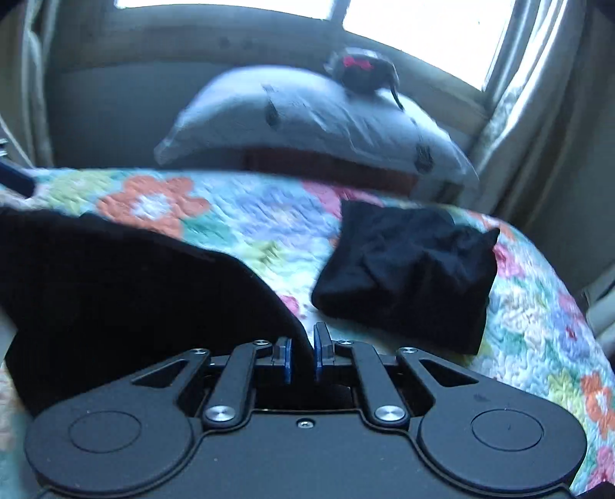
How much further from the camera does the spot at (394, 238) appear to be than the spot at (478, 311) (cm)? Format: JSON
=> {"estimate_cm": 9.1}
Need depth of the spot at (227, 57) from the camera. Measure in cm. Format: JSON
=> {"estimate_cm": 63.4}
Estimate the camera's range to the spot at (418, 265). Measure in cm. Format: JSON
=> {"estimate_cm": 29.8}
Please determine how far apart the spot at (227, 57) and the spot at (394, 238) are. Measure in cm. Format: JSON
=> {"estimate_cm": 70.1}
